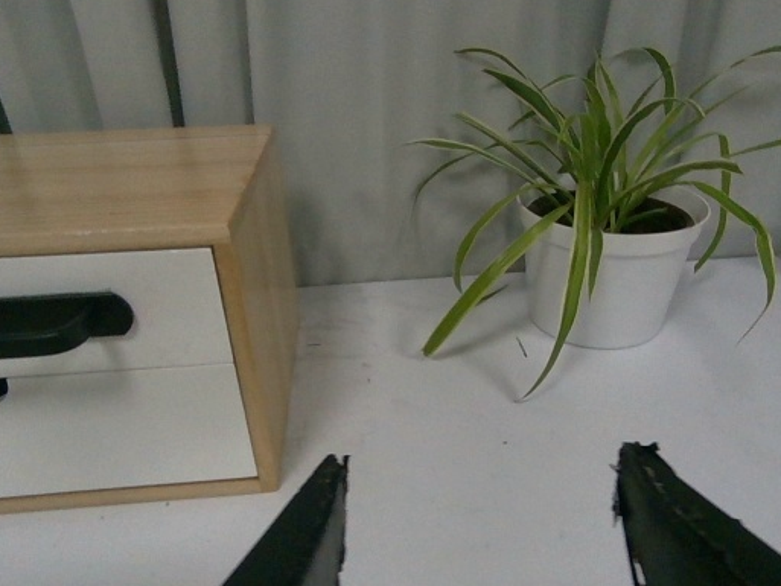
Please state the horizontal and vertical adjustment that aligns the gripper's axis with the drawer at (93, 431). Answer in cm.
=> 21.7 cm left, 19.5 cm down
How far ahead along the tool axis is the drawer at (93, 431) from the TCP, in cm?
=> Around 23.8 cm
